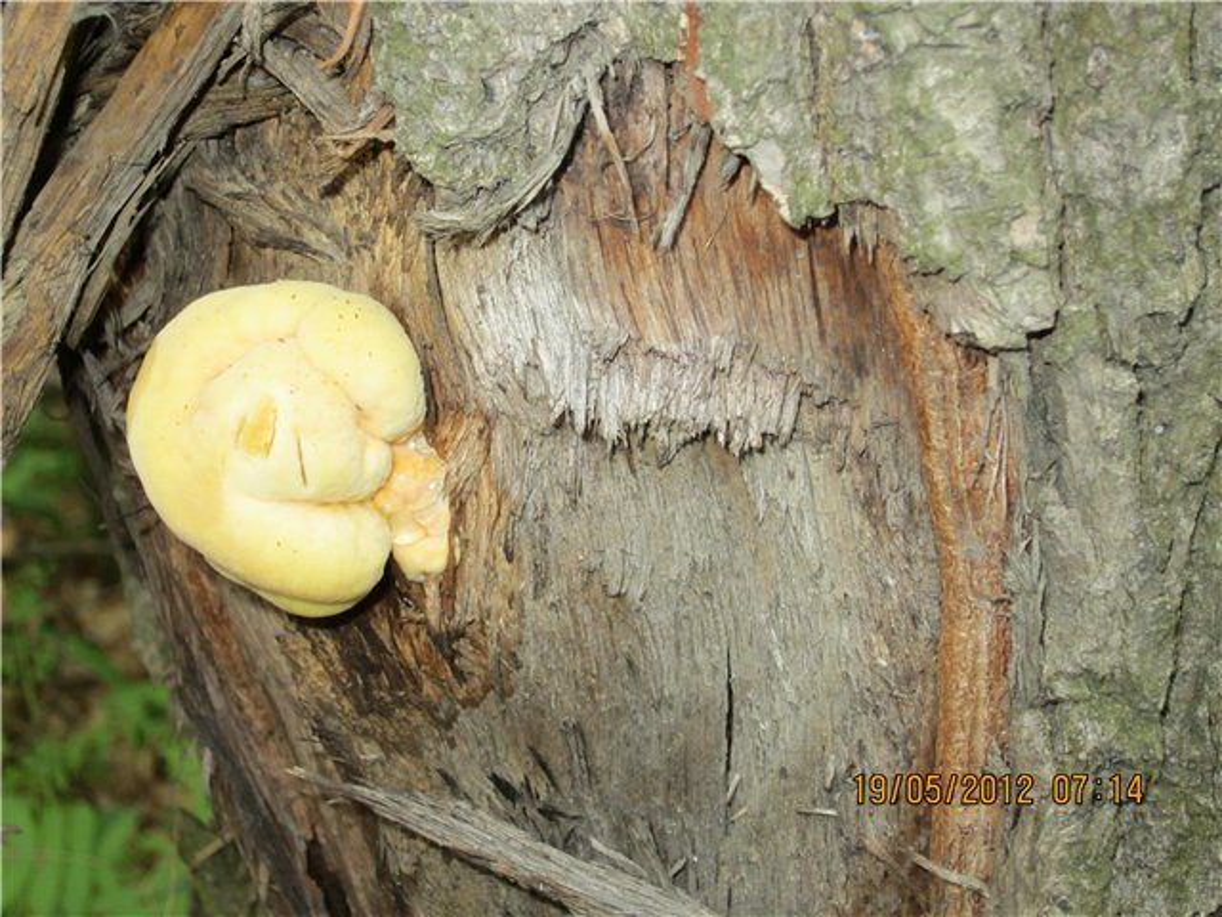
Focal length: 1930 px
which farther the point at (168,595) vs the twig at (610,142) ... the point at (168,595)
the mushroom cap distance from viewpoint ... 49.9 centimeters
camera-to-point at (1209,25) distance ... 44.7 centimeters
the point at (260,553) camera range ... 50.9 centimeters
